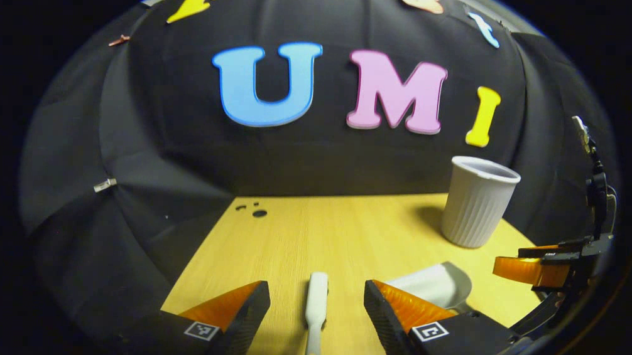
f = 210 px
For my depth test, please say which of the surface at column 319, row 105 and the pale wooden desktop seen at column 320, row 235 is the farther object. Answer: The surface at column 319, row 105.
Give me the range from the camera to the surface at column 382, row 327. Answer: I'd say 7.2 cm.
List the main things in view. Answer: Colourful letters, black backdrop, wooden table, cups, gripper fingers, pale-ended stick
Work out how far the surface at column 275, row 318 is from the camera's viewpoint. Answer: I'd say 20.0 cm.
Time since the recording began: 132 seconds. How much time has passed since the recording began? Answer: 132 seconds have passed since the recording began.
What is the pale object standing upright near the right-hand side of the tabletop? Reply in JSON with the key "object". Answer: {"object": "cup"}
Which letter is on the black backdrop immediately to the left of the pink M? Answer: The blue U
